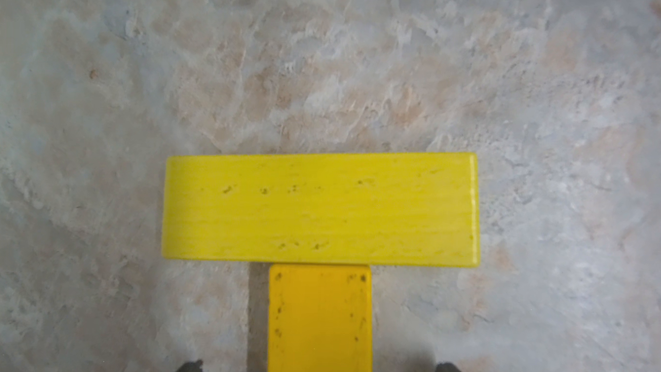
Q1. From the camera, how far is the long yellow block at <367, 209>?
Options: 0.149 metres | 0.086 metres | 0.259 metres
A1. 0.086 metres

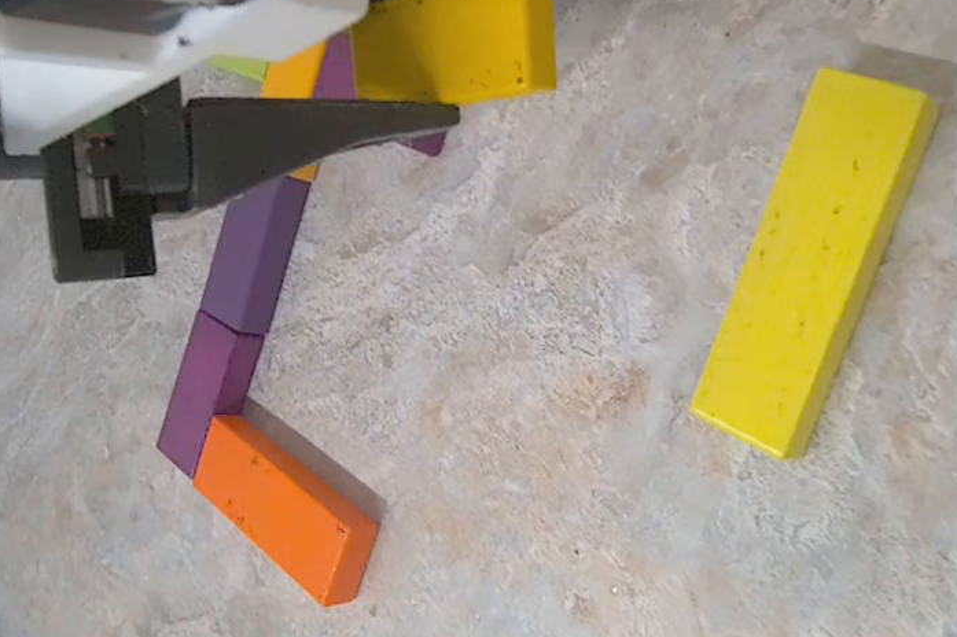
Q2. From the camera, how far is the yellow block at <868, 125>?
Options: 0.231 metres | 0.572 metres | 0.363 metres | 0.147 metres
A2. 0.231 metres

